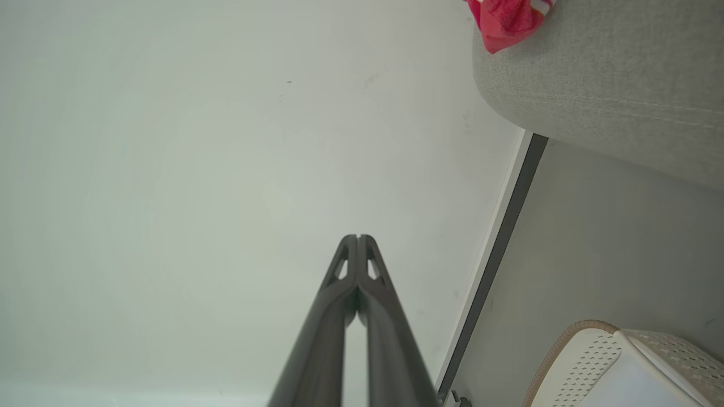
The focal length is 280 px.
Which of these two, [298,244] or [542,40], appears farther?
[298,244]

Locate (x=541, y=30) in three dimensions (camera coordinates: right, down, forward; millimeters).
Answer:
(144, -156, 209)

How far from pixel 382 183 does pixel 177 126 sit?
46.2 centimetres

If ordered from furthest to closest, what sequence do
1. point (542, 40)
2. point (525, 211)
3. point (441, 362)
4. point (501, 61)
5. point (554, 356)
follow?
point (441, 362)
point (525, 211)
point (554, 356)
point (501, 61)
point (542, 40)

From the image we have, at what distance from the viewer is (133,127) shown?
57.2cm

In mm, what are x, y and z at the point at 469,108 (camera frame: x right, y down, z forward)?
(240, -256, 594)

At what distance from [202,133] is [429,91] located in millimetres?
492

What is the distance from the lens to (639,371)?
36.3cm

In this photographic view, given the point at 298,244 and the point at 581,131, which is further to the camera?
the point at 298,244

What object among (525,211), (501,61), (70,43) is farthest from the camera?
(525,211)

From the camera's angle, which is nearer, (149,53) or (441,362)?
(149,53)

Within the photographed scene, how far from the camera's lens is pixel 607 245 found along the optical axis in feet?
1.602

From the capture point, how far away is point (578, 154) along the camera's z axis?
55.7 centimetres

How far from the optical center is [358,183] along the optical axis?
65.2 cm

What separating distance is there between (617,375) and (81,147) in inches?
43.44

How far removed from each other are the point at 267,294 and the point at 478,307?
629 millimetres

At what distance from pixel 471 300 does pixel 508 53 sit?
2.335ft

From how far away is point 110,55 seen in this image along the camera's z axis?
512 mm

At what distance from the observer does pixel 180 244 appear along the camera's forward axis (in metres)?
0.695

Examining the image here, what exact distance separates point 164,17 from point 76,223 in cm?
53.5

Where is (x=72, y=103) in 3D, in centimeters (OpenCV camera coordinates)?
(-60.4, -25.7, 54.1)

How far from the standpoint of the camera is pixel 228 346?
2.789 ft

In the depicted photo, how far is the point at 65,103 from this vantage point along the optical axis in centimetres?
54.1
